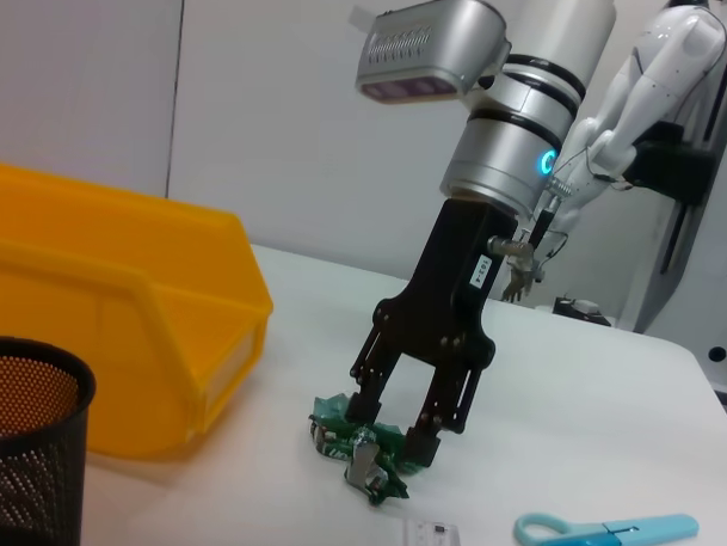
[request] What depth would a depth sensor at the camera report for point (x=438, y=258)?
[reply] 16.9 inches
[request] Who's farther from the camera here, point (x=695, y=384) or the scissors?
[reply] Point (x=695, y=384)
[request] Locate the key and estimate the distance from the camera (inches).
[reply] No key visible
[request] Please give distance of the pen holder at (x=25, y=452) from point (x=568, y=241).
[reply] 86.3 inches
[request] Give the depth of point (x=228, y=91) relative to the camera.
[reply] 31.5 inches
